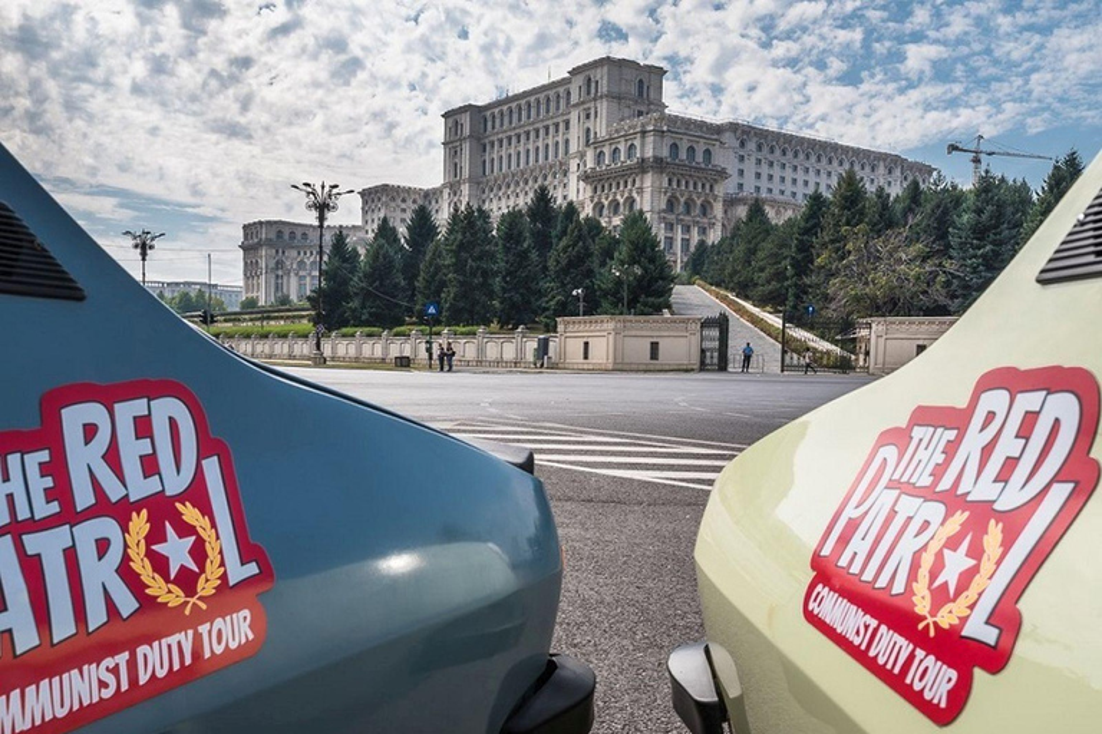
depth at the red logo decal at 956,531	143 cm.
